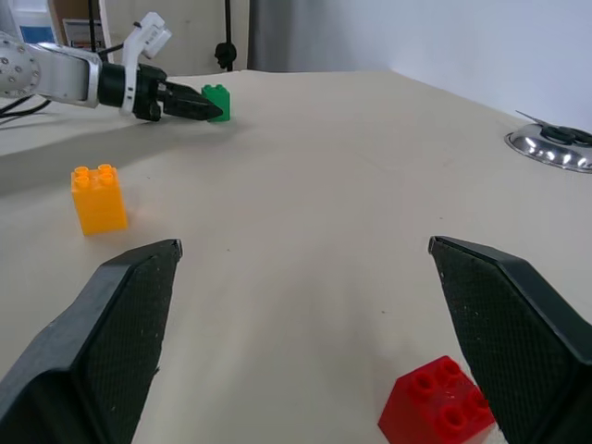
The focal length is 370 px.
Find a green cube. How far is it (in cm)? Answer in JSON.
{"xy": [216, 94], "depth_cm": 47.1}
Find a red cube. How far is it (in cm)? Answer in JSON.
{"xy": [435, 406], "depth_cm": 14.4}
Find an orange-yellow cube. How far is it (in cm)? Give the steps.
Position in the image: (97, 196)
Endpoints: (92, 170), (104, 231)
Apparent span = √((104 - 92)² + (231 - 170)²) = 62 px
Physical span ≈ 4.6 cm
Distance = focal length · physical span / apparent span = 370 · 4.6 / 62 = 27.5 cm
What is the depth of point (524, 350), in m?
0.07
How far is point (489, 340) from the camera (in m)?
0.07
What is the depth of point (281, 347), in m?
0.21
